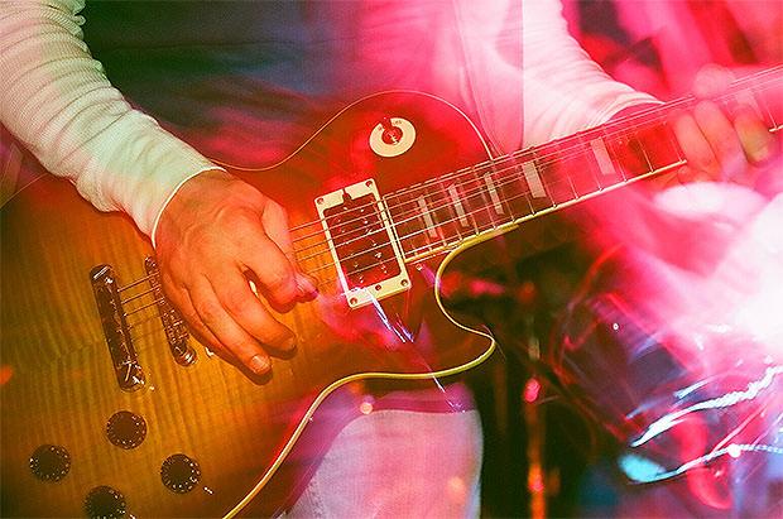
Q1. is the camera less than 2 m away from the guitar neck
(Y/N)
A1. Y

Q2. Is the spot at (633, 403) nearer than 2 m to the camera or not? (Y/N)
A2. Y

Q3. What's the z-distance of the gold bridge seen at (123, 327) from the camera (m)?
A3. 0.748

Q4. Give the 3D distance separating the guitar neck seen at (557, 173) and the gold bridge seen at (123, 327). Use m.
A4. 0.381

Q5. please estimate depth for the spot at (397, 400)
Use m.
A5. 0.795

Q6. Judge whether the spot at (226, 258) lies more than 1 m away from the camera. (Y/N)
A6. N

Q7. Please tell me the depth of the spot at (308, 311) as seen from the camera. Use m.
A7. 0.757

